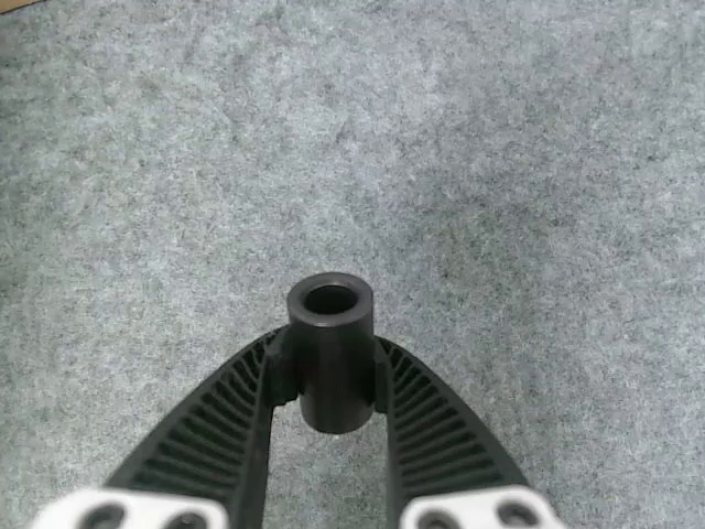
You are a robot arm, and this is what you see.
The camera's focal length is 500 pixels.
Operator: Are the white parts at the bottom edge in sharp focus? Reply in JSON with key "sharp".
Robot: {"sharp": false}
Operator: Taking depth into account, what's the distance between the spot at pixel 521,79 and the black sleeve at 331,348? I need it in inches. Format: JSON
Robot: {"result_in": 7.4}
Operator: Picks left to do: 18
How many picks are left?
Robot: 18 picks
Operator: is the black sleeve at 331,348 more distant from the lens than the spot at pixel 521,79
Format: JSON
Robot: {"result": false}
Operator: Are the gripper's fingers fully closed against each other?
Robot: No, they are held apart by an object between them.
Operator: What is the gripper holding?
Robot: A dark hollow cylinder
